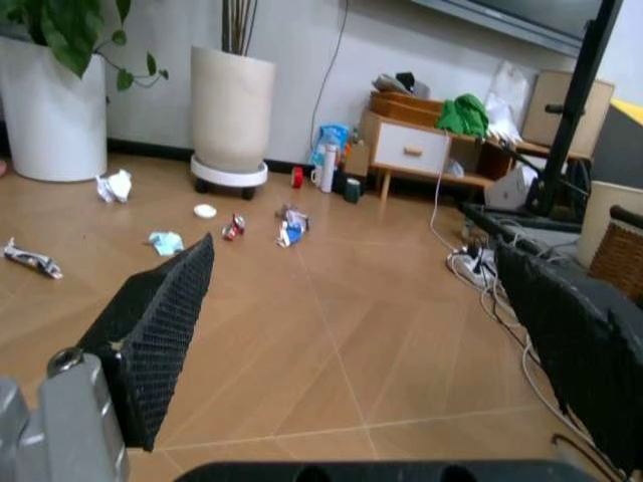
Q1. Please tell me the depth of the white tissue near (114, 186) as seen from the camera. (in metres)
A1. 1.29 m

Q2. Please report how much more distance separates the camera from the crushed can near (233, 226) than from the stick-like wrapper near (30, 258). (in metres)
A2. 0.37 m

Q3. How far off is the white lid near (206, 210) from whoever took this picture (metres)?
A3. 1.36 m

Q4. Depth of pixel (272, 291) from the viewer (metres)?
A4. 1.01 m

